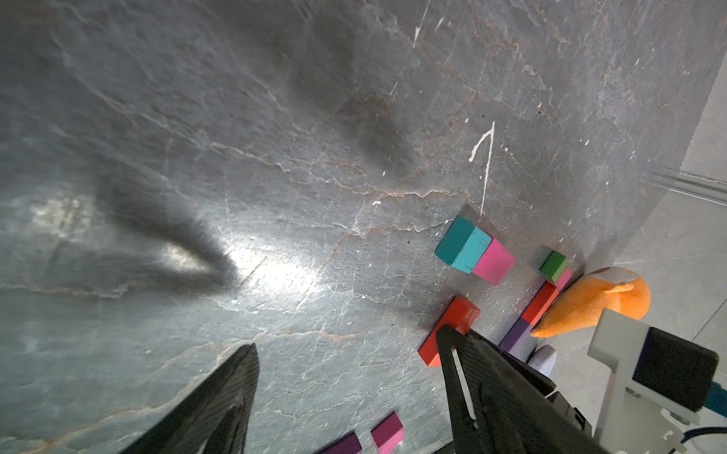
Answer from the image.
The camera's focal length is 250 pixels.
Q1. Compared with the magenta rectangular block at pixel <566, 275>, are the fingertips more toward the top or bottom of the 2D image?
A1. bottom

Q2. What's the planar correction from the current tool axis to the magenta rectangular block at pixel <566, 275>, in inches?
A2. right 10.8, down 5.2

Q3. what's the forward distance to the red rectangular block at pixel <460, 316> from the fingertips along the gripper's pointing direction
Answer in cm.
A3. 9.0

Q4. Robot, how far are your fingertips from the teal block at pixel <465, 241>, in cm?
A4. 9.9

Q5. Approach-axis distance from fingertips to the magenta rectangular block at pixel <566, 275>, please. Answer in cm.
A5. 21.0

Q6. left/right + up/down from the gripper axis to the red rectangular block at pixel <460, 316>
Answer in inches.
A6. right 3.2, down 2.9

